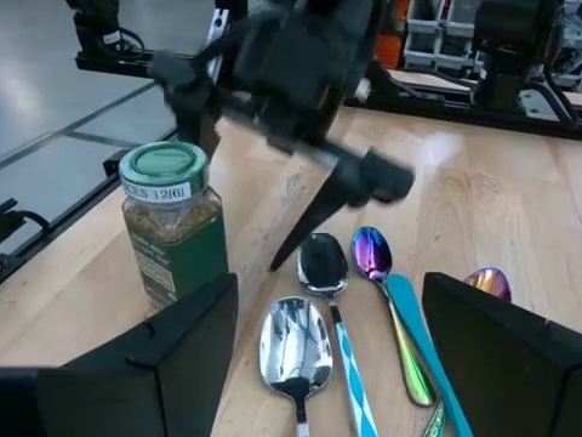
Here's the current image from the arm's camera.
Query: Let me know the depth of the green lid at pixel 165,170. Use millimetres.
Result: 195 millimetres.
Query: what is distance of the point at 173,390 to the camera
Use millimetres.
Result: 64 millimetres.
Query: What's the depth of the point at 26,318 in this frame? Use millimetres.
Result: 251 millimetres.
